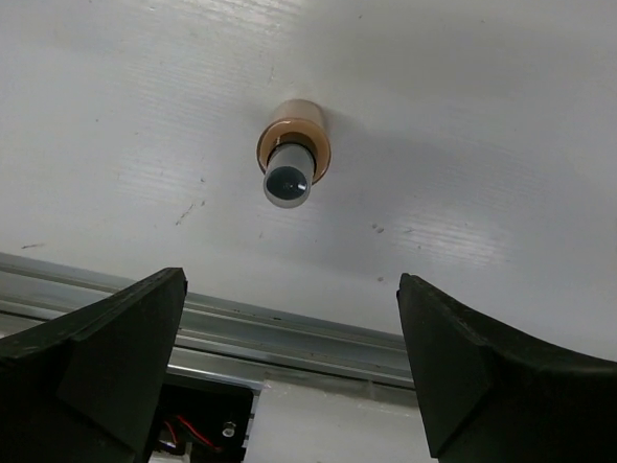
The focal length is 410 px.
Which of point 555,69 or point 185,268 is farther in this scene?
point 185,268

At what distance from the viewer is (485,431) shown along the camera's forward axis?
0.077 metres

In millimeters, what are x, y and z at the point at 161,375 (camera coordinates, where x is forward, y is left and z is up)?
(128, 46, -46)

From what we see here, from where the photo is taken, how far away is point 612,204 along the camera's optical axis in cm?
26.1

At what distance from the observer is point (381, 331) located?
0.313 meters

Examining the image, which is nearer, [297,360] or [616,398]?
[616,398]

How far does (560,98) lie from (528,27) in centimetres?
4.5

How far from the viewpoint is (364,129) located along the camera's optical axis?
244mm

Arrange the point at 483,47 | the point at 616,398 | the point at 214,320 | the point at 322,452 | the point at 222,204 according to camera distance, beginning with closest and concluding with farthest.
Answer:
the point at 616,398 < the point at 483,47 < the point at 222,204 < the point at 214,320 < the point at 322,452

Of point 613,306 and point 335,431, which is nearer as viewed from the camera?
point 613,306

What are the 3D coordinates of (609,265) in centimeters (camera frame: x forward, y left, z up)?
(28.1, -20.7, -2.4)

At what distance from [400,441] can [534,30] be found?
32.8 cm

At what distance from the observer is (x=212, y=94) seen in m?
0.237

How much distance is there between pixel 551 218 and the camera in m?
0.267

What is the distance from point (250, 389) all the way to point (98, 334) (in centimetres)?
27.4

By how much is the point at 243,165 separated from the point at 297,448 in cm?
26.5

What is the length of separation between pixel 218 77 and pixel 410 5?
0.111 m

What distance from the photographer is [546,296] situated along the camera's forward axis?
294 mm

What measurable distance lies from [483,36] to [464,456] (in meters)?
0.212

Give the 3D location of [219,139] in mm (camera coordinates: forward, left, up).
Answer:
(248, 54, 56)

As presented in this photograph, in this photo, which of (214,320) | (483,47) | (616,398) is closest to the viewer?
(616,398)

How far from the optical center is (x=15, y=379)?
0.062 meters

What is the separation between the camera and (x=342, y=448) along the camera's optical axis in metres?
0.367
